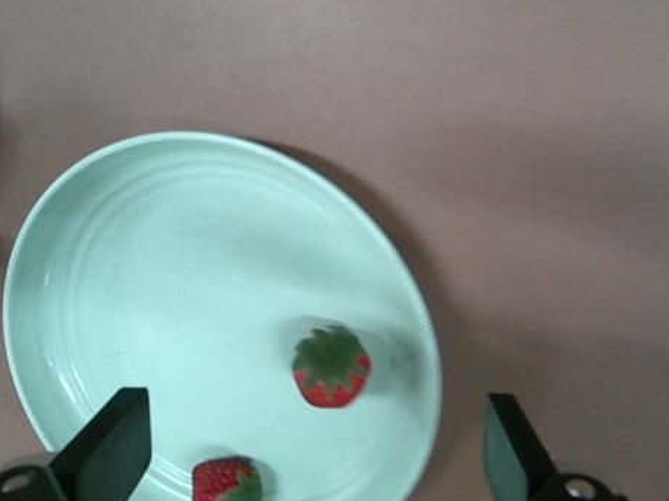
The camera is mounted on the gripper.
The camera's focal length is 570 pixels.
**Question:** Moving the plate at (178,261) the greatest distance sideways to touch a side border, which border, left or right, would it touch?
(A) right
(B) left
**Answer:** (A)

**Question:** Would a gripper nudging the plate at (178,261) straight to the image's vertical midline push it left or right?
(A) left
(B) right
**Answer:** (B)

